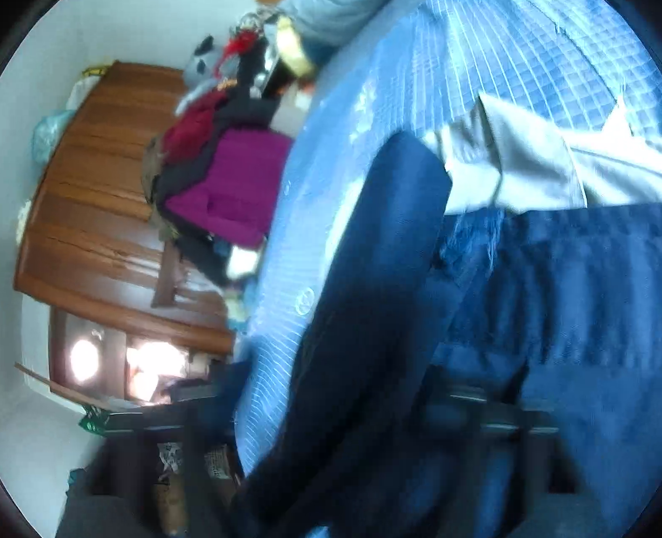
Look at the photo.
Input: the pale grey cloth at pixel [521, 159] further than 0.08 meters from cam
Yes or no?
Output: Yes
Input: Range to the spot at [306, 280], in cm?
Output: 35.9 centimeters
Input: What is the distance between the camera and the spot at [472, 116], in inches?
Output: 5.9 inches
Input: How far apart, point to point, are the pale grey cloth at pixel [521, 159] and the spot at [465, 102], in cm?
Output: 9.0 centimeters
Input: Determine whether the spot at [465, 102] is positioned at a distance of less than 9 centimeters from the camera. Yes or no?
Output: No
